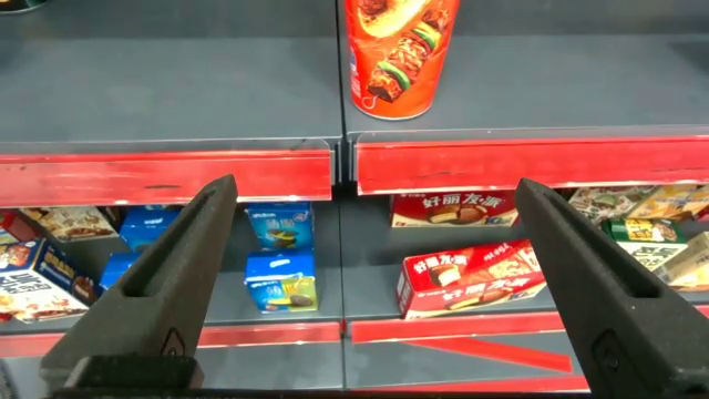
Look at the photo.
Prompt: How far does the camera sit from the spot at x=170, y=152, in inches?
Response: 10.3 in

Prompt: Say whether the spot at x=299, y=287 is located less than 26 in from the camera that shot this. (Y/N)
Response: Y

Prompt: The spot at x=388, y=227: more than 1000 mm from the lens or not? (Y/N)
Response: N

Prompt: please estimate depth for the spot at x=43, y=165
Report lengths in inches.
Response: 10.0 in

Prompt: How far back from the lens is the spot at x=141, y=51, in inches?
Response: 12.9 in

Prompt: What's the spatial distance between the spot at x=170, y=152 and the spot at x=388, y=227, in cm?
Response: 46.3 cm

